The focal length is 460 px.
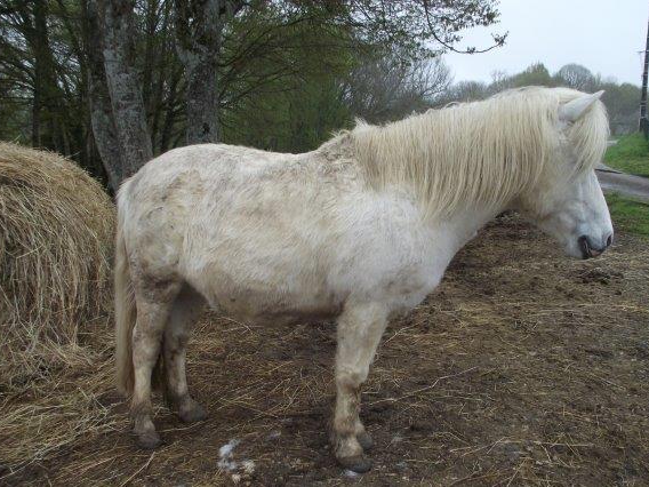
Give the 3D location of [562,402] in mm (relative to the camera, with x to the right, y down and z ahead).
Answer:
(1626, 1088, 3181)

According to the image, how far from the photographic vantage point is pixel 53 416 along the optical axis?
3139 mm

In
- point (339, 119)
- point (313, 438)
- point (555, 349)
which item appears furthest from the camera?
point (339, 119)

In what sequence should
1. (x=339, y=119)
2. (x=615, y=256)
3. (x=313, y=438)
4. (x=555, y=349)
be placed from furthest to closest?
(x=339, y=119), (x=615, y=256), (x=555, y=349), (x=313, y=438)

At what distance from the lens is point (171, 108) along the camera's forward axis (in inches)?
422

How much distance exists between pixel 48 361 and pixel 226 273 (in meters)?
2.36

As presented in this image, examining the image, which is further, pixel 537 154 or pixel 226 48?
pixel 226 48

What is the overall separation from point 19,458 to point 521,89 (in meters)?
3.62

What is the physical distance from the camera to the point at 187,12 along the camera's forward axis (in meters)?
5.14

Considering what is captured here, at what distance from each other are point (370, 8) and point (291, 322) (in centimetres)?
610

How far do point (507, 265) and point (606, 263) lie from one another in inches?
48.3

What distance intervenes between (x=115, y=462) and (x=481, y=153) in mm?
2717

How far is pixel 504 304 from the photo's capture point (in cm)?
499

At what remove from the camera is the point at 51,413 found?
3.19 metres

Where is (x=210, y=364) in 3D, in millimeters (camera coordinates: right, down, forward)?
(-964, 1021, 3906)

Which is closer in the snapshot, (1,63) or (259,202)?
(259,202)

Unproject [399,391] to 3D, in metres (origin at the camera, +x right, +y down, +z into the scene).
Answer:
(0.55, 1.08, 3.39)

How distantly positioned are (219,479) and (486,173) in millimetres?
2173

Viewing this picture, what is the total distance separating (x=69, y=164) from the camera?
5.23m

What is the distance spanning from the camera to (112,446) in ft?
9.36

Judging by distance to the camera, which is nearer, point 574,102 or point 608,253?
point 574,102

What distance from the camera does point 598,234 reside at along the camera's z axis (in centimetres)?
244

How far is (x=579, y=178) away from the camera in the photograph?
8.01ft
